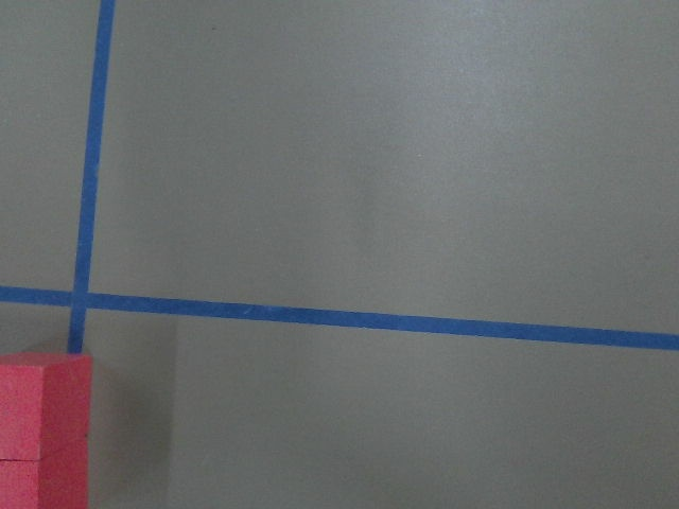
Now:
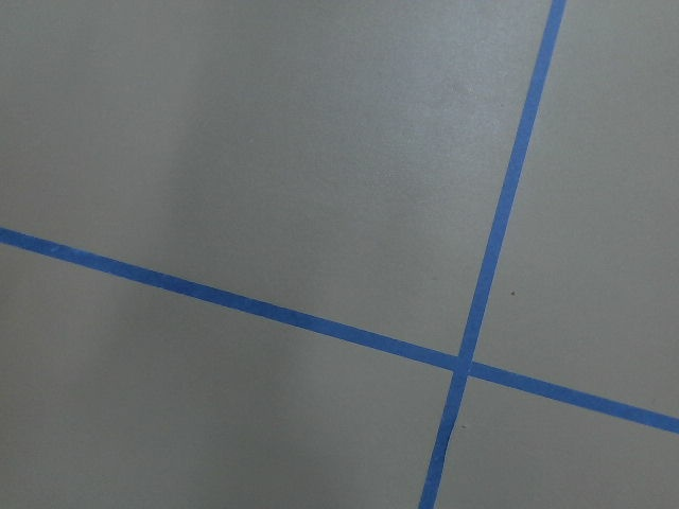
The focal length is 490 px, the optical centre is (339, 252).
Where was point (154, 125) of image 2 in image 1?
[316, 161]
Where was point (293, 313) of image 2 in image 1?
[505, 325]
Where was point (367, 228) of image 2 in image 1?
[562, 219]
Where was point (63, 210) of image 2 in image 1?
[245, 269]
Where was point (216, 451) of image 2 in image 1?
[460, 484]
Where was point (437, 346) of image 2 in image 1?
[666, 328]
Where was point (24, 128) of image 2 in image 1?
[187, 194]
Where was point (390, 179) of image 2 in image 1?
[575, 162]
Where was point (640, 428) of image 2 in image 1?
out of view
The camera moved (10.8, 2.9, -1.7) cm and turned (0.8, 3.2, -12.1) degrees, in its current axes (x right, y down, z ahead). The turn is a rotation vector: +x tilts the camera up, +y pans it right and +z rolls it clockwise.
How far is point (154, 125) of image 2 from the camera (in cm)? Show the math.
Match in image 1: (316, 161)
Lens distortion: small
With the camera's turn undone = (316, 161) rotated by (-0.8, -3.2, 12.1) degrees = (308, 162)
Parallax in x = 308 - 154 = 154 px
Pixels from centre = 308 - 339 = -31 px
Depth = (focal length * move right - pixels from centre * move ahead) / parallax = (490 * 10.8 - (-31) * (-1.7)) / 154 = (5292 - 52.7) / 154 = 5239.3 / 154 = 34.0 cm
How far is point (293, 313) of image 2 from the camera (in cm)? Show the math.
Match in image 1: (505, 325)
Lens distortion: small
With the camera's turn undone = (505, 325) rotated by (-0.8, -3.2, 12.1) degrees = (456, 361)
Parallax in x = 456 - 293 = 163 px
Pixels from centre = 456 - 339 = 117 px
Depth = (focal length * move right - pixels from centre * move ahead) / parallax = (490 * 10.8 - 117 * (-1.7)) / 163 = (5292 - (-198.9)) / 163 = 5490.9 / 163 = 33.7 cm
